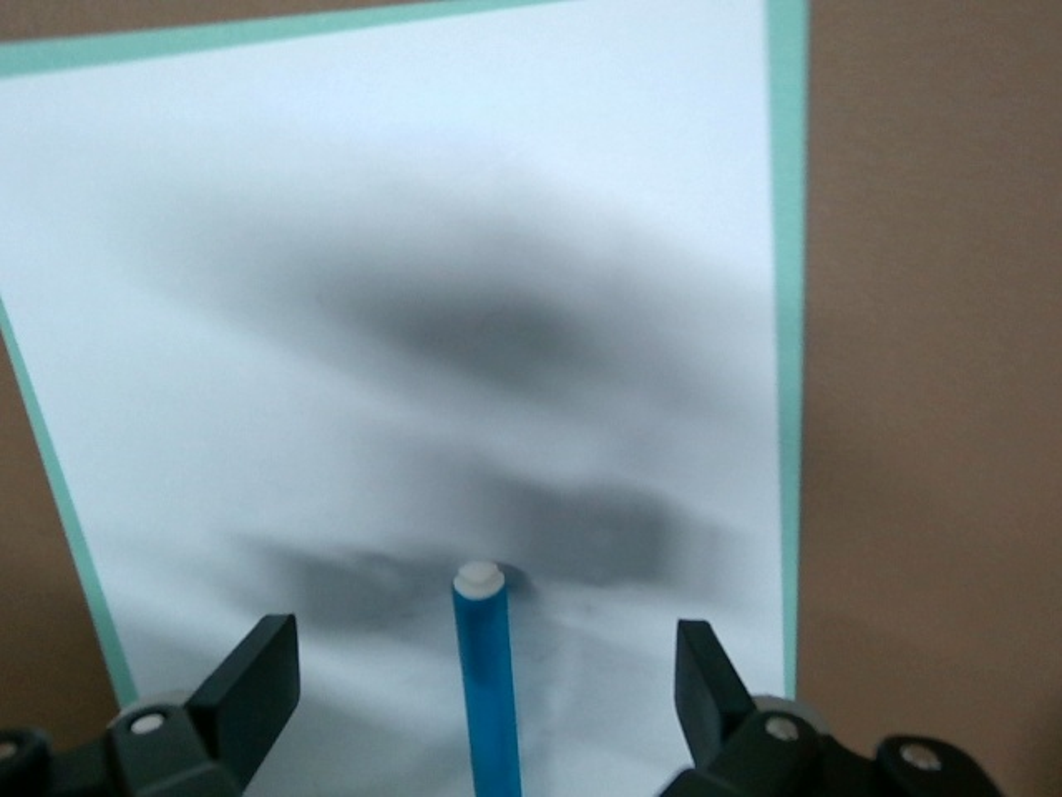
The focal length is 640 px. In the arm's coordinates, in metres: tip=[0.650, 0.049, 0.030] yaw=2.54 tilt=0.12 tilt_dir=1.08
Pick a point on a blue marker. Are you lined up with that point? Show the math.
Blue marker: at (487, 688)
Spot straight below the gripper: (496, 585)
Offset right in the picture ≈ -0.003 m
Offset up in the picture ≈ -0.032 m
Picture right, in the arm's axes = (cos(yaw), sin(yaw)) = (cos(2.54), sin(2.54)) = (-0.824, 0.566)
Picture up, in the arm's axes = (-sin(yaw), cos(yaw)) = (-0.566, -0.824)
Move = offset right × picture right + offset up × picture up = -0.003 × (-0.824, 0.566) + (-0.032) × (-0.566, -0.824) = (0.021, 0.025) m
Goal = tip + move = (0.650, 0.049) + (0.021, 0.025) = (0.671, 0.074) m
Distance to move = √(0.021² + 0.025²) = 0.033 m
Lined up (within 0.02 m)? 0.033 ≥ 0.02, so no
